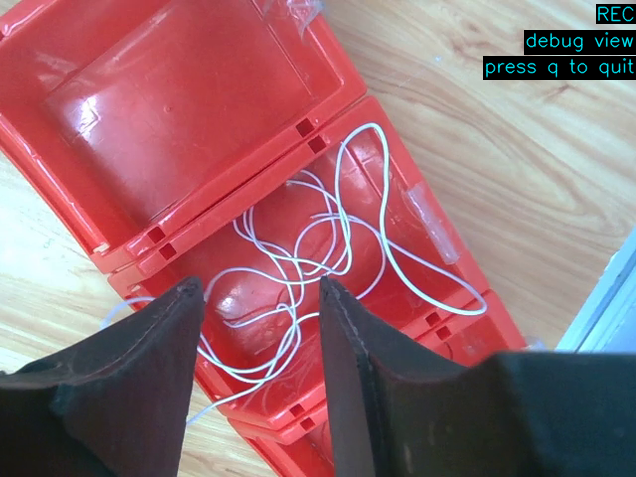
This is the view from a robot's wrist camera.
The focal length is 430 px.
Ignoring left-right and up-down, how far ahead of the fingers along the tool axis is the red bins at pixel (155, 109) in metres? 0.151 metres.
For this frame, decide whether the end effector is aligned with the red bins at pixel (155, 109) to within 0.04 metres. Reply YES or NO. NO.
